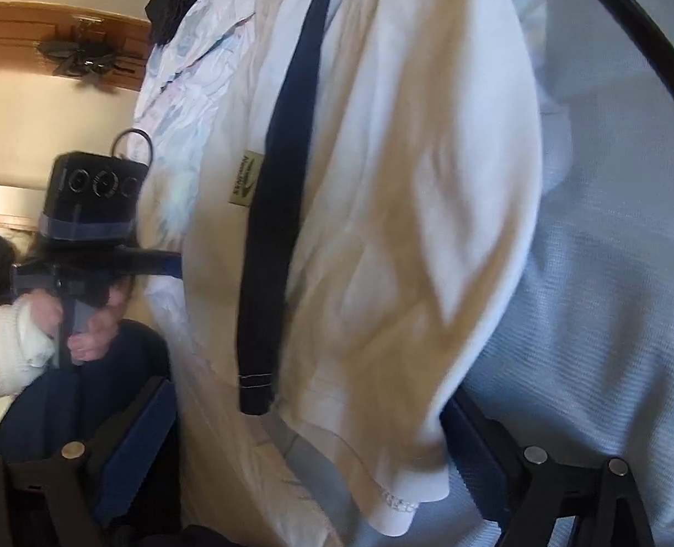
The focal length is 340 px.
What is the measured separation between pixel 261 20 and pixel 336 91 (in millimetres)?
184

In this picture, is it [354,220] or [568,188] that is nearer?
[568,188]

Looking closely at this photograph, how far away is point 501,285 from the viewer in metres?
0.08

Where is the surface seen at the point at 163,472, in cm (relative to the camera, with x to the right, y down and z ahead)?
(-22.8, 27.0, 35.8)

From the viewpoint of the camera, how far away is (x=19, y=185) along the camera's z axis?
147.4 cm

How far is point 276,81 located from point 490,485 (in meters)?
0.21

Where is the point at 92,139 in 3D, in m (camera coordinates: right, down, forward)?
(-1.629, -0.940, 1.746)

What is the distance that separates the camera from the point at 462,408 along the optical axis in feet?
0.28

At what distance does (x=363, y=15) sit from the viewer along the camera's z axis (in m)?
0.12

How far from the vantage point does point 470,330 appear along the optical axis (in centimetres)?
8.6

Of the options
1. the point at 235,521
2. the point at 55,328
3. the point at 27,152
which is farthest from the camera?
the point at 27,152

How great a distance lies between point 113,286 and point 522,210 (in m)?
0.29

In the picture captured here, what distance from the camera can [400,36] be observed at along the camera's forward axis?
10.2 centimetres

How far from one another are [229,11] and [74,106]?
2207 mm

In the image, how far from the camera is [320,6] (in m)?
0.15

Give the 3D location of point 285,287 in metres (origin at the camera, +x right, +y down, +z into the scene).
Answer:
(-0.024, 0.007, 0.159)

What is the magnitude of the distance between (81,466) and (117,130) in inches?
98.81

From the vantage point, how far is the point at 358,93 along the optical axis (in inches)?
4.62

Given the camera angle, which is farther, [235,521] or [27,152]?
[27,152]

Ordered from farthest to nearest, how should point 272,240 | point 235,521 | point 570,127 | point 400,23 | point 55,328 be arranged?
point 235,521, point 55,328, point 272,240, point 400,23, point 570,127

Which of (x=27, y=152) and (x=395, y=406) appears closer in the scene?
(x=395, y=406)

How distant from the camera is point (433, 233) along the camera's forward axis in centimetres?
9.5
